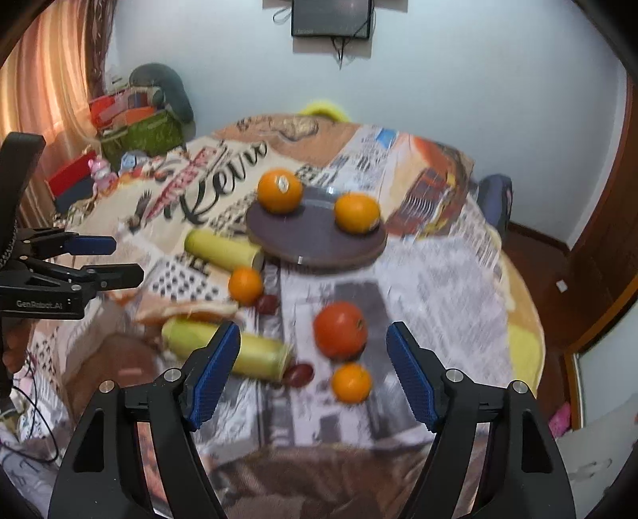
(1) Assuming grippers parked at each side edge of the image and the closer one picks things up, will the right gripper pick up the pale green fruit at (223, 249)?
Solution: No
(2) To blur out the pale green fruit at (223, 249) for privacy, which half of the image should I blur, left or right?
Solution: Left
